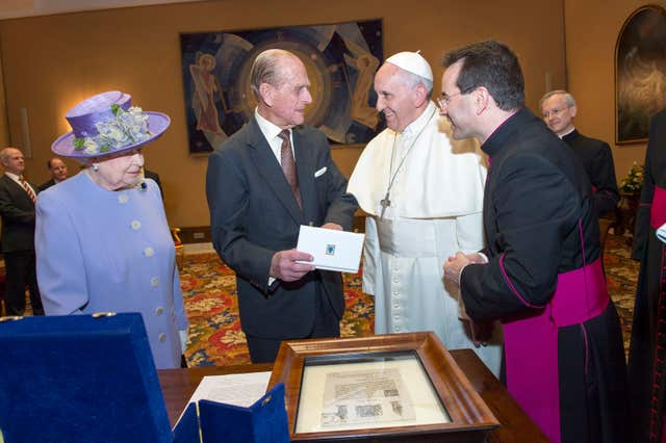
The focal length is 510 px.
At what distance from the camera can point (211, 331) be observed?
523 cm

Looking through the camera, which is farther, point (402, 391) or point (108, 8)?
point (108, 8)

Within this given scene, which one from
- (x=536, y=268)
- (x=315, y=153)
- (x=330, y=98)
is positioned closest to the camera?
(x=536, y=268)

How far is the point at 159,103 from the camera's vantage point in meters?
10.4

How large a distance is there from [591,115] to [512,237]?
9.01 meters

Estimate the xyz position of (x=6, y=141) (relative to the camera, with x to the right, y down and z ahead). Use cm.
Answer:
(-671, -164, 1059)

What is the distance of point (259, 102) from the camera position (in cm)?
250

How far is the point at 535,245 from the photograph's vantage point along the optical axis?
4.87 ft

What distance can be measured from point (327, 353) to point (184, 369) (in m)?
0.51

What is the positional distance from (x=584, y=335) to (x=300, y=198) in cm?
135

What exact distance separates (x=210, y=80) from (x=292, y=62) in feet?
27.3

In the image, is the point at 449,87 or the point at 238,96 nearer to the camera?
the point at 449,87

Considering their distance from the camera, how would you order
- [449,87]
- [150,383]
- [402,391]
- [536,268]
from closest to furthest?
[150,383] < [402,391] < [536,268] < [449,87]

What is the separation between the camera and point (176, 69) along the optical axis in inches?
404

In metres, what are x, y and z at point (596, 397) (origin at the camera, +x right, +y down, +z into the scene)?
(0.87, 0.58, 1.69)

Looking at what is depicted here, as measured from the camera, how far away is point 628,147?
8.20m

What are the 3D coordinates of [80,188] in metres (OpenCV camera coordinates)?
(-0.94, -0.12, 1.92)

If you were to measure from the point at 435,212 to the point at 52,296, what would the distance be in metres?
1.69

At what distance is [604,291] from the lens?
5.88ft

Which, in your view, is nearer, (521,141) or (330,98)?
(521,141)

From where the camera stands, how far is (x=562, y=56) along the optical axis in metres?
10.0

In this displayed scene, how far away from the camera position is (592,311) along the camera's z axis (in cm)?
172

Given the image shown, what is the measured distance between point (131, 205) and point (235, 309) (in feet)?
13.4
